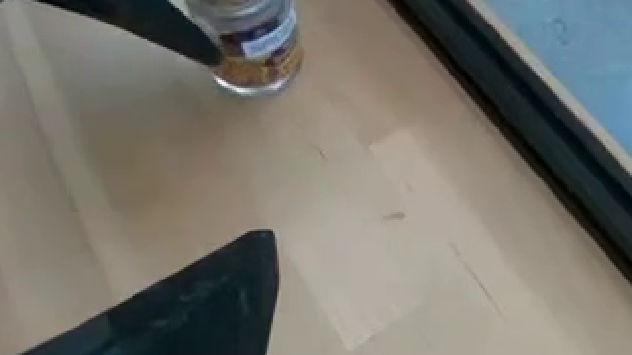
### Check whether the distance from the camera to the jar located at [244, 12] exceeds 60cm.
no

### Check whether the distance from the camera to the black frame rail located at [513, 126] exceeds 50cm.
no

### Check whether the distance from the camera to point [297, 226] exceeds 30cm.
no

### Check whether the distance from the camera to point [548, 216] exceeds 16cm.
yes

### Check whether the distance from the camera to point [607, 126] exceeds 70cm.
yes

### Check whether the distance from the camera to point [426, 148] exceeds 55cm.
no

